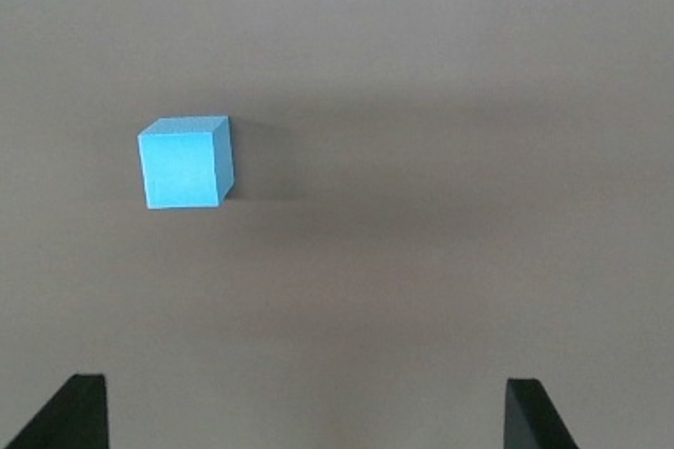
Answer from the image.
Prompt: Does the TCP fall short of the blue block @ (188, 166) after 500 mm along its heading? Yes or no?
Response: No

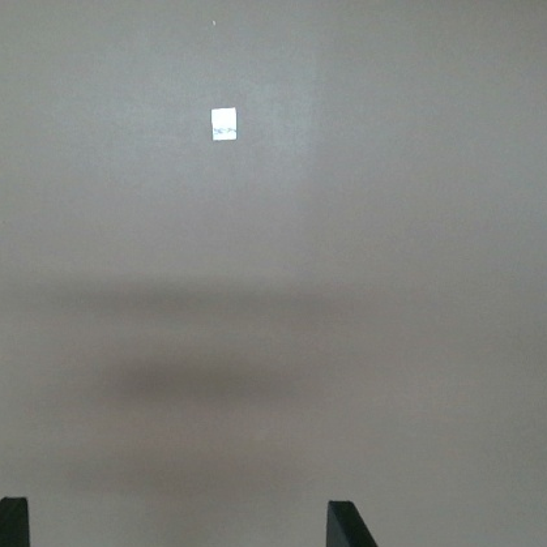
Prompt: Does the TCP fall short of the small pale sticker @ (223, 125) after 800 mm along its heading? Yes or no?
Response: No

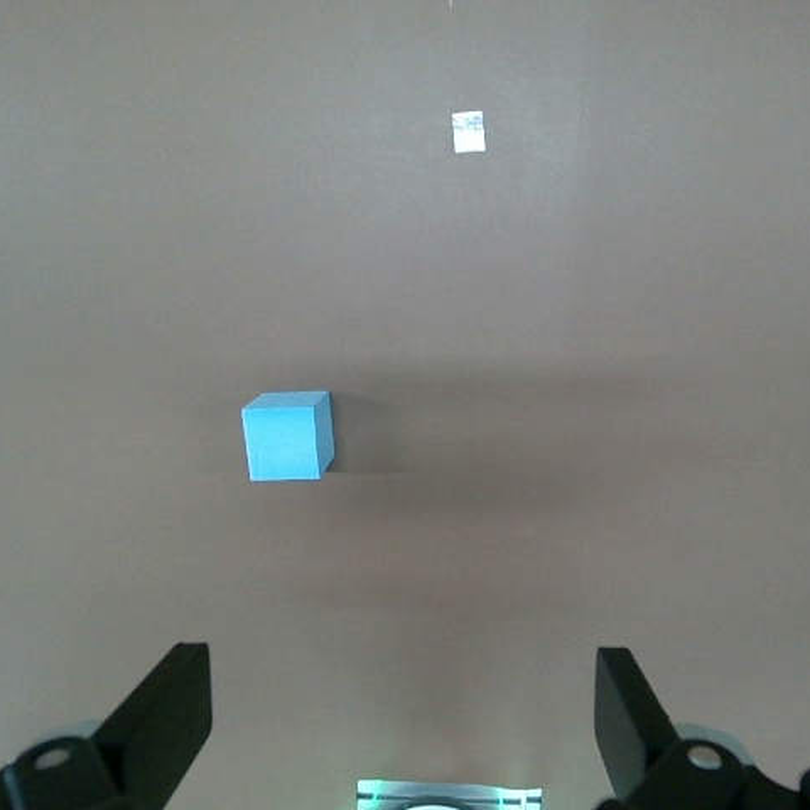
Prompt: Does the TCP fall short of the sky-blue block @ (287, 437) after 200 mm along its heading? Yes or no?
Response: Yes

